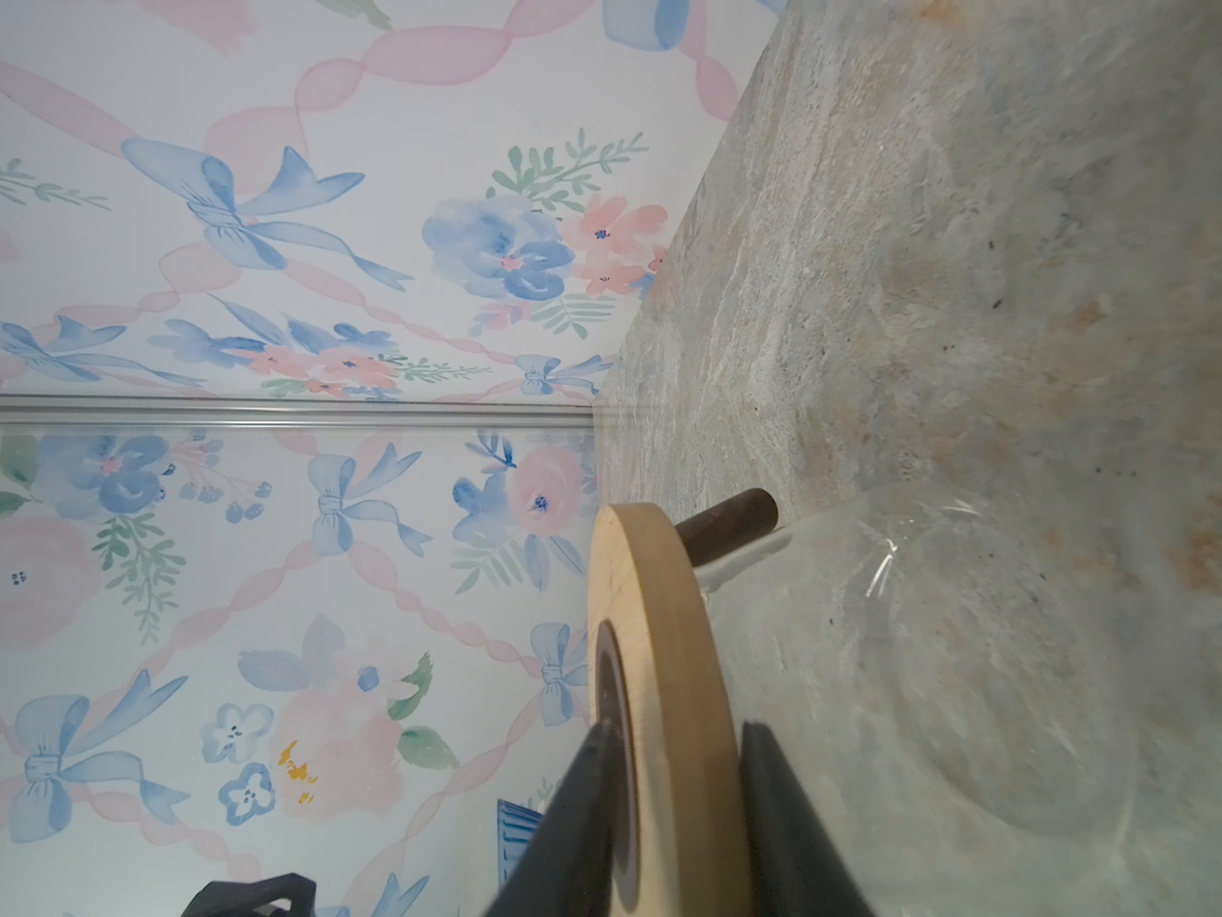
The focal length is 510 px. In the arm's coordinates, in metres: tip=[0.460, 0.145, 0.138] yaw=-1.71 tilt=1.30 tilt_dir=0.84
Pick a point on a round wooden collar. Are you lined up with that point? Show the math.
Round wooden collar: at (689, 838)
Going straight down, the gripper lands at: (672, 751)
Offset right in the image ≈ 0.019 m
Offset up in the image ≈ -0.003 m
Image right, in the arm's axes = (cos(yaw), sin(yaw)) = (cos(-1.71), sin(-1.71)) = (-0.139, -0.990)
Image up, in the arm's axes = (-sin(yaw), cos(yaw)) = (0.990, -0.139)
Move = offset right · image right + offset up · image up = 0.019 · (-0.139, -0.990) + (-0.003) · (0.990, -0.139) = (-0.006, -0.018) m
Goal = tip + move = (0.460, 0.145) + (-0.006, -0.018) = (0.454, 0.127) m
Distance to move = √((-0.006)² + (-0.018)²) = 0.019 m
Lined up (within 0.02 m)? 0.019 < 0.02, so yes
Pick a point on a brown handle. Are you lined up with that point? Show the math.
Brown handle: at (740, 520)
Going straight down, the gripper lands at: (672, 751)
Offset right in the image ≈ -0.119 m (measured parallel to the ground, though from here the point appears right of the landing spot)
Offset up in the image ≈ 0.038 m
Image right, in the arm's axes = (cos(yaw), sin(yaw)) = (cos(-1.71), sin(-1.71)) = (-0.139, -0.990)
Image up, in the arm's axes = (-sin(yaw), cos(yaw)) = (0.990, -0.139)
Move = offset right · image right + offset up · image up = -0.119 · (-0.139, -0.990) + 0.038 · (0.990, -0.139) = (0.054, 0.113) m
Goal = tip + move = (0.460, 0.145) + (0.054, 0.113) = (0.514, 0.258) m
Distance to move = √(0.054² + 0.113²) = 0.125 m
Lined up (within 0.02 m)? 0.125 ≥ 0.02, so no
